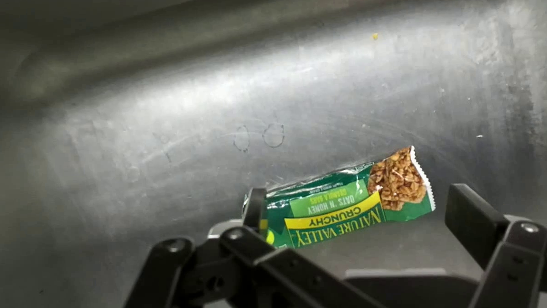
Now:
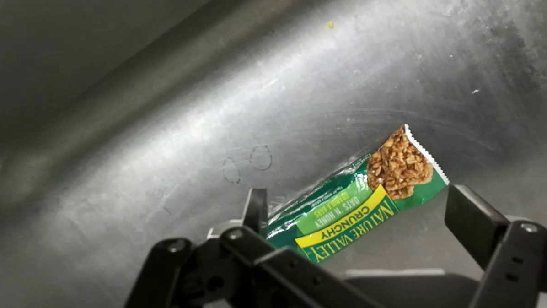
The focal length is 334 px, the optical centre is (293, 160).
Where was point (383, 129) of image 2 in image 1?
[391, 144]
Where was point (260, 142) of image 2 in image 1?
[277, 120]
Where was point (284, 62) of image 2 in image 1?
[324, 55]
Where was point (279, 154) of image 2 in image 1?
[291, 137]
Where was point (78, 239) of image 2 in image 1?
[70, 158]
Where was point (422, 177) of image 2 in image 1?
[414, 197]
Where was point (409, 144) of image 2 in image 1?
[410, 164]
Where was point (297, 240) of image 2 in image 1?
[286, 219]
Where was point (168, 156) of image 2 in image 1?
[187, 106]
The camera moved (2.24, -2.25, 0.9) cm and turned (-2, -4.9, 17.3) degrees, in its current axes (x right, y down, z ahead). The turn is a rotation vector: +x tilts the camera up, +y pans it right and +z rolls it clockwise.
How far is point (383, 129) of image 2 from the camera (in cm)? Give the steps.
Same point in image 1: (391, 144)
Lens distortion: small
Corrected for the turn = (391, 144) rotated by (2, 4.9, -17.3) degrees = (412, 98)
Parallax in y = 98 − 129 = -31 px
Pixels from centre = 98 − 160 = -62 px
Depth = (focal length × move down − pixels from centre × move ahead) ÷ parallax = (334 × (-2.25) − (-62) × 0.9) ÷ (-31) = (-751.5 − (-55.8)) ÷ (-31) = -695.7 ÷ (-31) = 22.4 cm
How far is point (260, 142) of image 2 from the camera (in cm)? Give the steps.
Same point in image 1: (277, 120)
Lens distortion: small
Corrected for the turn = (277, 120) rotated by (2, 4.9, -17.3) degrees = (292, 111)
Parallax in x = 292 − 260 = 32 px
Pixels from centre = 292 − 293 = -1 px
Depth = (focal length × move right − pixels from centre × move ahead) ÷ parallax = (334 × 2.24 − (-1) × 0.9) ÷ 32 = (748.16 − (-0.9)) ÷ 32 = 749.06 ÷ 32 = 23.4 cm
